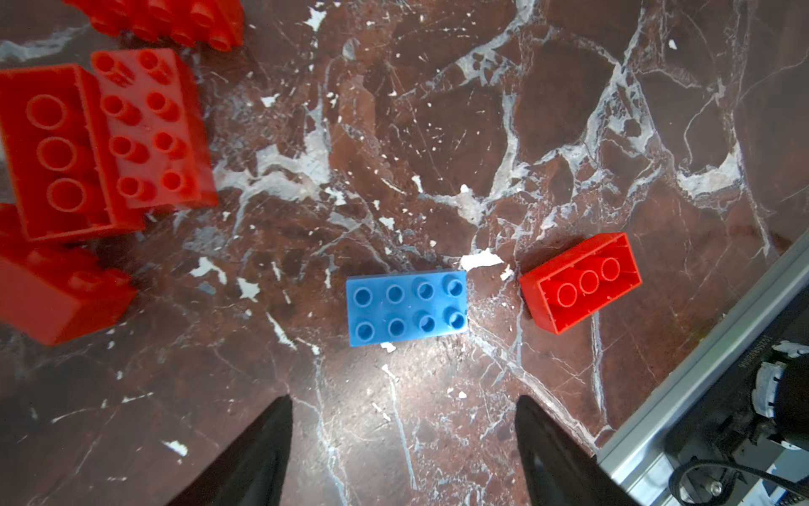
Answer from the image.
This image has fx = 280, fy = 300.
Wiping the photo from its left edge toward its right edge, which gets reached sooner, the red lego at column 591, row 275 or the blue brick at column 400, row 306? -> The blue brick.
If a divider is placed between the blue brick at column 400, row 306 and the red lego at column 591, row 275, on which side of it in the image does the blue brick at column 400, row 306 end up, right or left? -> Left.
